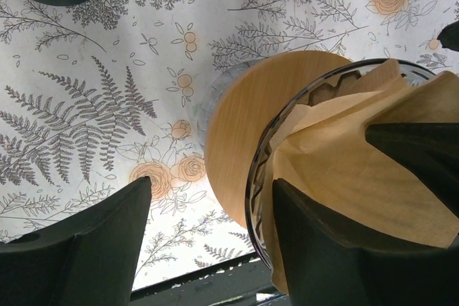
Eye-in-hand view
- fingertip-to-coffee filter at pixel 361,177 lateral offset: Right 7.9 cm.
- L/R of the dripper at pixel 347,164 w.r.t. gripper: Right.
- gripper advance to level with the dripper at pixel 347,164: 1.0 cm.
- the coffee filter at pixel 361,177 camera depth: 15.2 cm.
